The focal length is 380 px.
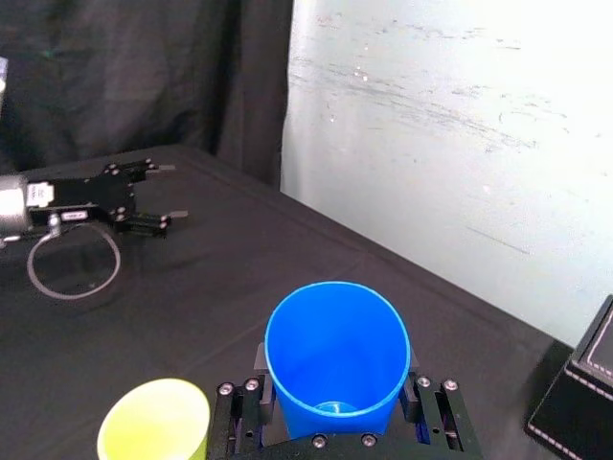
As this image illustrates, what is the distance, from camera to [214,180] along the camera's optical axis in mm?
737

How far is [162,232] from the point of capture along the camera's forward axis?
0.404m

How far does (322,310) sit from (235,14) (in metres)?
0.804

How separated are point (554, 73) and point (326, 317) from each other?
60.2 centimetres

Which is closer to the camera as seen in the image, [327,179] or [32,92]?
[32,92]

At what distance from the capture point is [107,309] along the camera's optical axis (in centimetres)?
42.6

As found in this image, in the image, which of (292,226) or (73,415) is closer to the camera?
(73,415)

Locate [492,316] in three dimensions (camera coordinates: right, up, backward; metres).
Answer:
(0.225, -0.099, -0.461)

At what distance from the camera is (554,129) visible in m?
0.588

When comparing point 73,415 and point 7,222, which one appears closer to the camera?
point 73,415

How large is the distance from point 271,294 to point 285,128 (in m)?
0.694

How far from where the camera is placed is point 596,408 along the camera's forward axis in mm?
281

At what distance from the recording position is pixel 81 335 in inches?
15.36

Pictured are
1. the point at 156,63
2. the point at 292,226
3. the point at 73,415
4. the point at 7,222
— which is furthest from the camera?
the point at 156,63

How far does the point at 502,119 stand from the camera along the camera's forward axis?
0.639 meters

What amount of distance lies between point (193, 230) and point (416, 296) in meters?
0.339

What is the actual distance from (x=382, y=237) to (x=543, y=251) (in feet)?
1.158

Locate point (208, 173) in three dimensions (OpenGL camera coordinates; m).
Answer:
(-0.206, 0.125, -0.761)

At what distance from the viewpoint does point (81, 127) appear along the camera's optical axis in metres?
0.754

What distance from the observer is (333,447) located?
11.7cm

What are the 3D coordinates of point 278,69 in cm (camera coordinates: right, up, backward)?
(-7.0, 36.7, -82.9)

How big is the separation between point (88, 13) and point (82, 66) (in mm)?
91

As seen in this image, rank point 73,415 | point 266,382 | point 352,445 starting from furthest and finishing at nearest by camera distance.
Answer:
1. point 73,415
2. point 266,382
3. point 352,445
